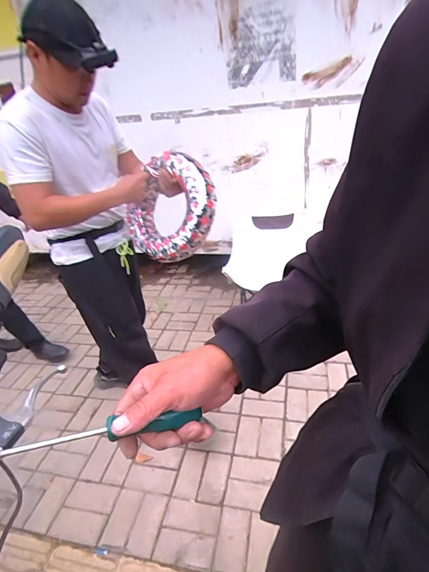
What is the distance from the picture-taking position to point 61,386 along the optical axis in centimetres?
188.6

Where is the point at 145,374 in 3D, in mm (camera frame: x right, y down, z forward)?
(-73, 94, 351)

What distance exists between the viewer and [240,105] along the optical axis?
218.8 cm

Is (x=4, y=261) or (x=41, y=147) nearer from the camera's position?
(x=4, y=261)

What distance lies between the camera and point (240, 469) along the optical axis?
4.379 feet

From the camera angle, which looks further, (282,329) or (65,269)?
(65,269)

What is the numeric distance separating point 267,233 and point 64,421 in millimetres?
1617

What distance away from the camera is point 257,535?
3.696ft

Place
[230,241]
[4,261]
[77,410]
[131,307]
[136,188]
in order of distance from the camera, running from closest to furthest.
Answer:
[4,261] < [136,188] < [131,307] < [77,410] < [230,241]

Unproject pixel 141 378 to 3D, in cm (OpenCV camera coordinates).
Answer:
(-7.8, 9.9, 35.1)

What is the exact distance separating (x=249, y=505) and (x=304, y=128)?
2115 mm

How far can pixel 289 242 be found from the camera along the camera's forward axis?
2.16 m

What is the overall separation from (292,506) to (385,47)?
517mm

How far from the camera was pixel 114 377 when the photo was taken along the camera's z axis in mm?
1756

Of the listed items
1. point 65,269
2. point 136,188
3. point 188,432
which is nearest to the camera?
point 188,432

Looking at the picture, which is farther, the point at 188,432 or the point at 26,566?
the point at 26,566

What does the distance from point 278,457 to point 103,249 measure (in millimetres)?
1101

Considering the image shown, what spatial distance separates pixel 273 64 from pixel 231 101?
33.9 centimetres

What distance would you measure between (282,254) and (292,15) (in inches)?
57.41

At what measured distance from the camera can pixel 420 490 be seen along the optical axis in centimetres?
27.3

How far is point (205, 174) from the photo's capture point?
3.290ft

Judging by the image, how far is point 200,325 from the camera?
2234 mm

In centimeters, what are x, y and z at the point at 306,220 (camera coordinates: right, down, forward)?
(63.5, -44.8, 227.6)
